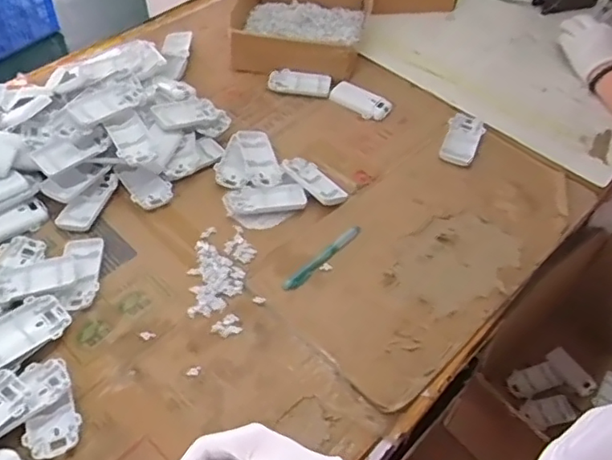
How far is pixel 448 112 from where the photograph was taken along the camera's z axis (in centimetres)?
84.9

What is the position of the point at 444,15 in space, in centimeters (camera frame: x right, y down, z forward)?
(23.9, -36.9, 101.9)

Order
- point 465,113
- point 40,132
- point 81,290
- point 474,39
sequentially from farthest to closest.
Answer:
point 474,39
point 465,113
point 40,132
point 81,290

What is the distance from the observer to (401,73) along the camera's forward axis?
90.8cm

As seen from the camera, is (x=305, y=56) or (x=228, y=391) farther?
(x=305, y=56)

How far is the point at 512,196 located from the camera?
76.9 cm

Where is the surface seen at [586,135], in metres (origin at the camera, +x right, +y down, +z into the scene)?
(0.394, -0.133, 0.830)

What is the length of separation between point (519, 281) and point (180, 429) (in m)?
0.411

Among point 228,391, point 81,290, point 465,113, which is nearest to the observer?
point 228,391

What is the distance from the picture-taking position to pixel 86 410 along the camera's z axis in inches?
22.72

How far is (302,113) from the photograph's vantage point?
2.756ft

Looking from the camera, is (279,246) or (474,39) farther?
(474,39)

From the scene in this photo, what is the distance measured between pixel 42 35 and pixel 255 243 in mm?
1679

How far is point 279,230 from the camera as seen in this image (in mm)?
716

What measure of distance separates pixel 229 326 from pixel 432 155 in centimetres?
36.8

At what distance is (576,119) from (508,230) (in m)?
0.235

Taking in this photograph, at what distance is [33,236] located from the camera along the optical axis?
27.48 inches

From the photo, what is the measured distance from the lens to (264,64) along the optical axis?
898 millimetres

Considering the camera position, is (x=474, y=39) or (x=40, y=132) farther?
(x=474, y=39)

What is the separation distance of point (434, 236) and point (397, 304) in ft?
0.371

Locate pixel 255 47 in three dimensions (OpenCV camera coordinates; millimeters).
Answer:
(-75, -273, 882)

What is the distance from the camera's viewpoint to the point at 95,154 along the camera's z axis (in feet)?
2.374

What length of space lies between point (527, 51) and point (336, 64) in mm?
316
